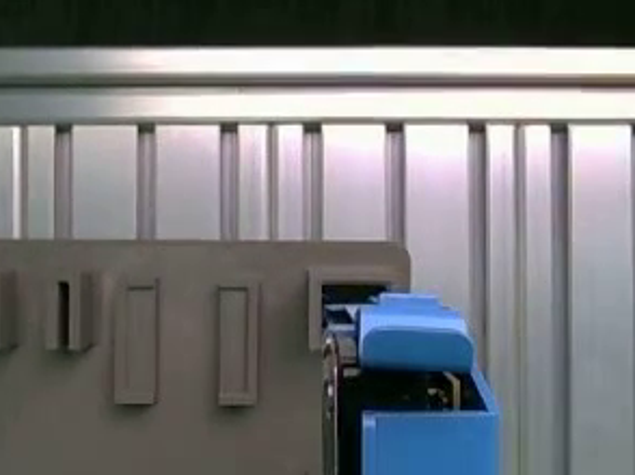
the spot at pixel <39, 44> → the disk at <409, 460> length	122cm
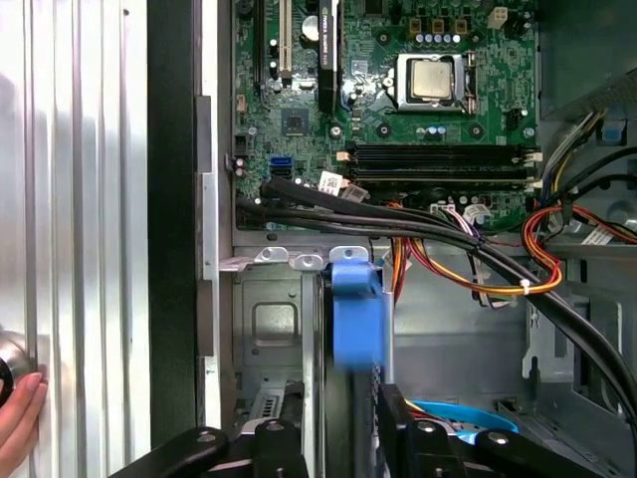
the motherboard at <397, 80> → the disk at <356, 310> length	22cm
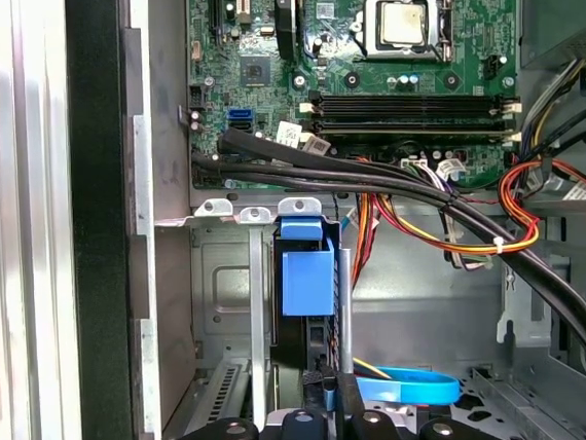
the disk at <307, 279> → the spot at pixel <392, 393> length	5cm
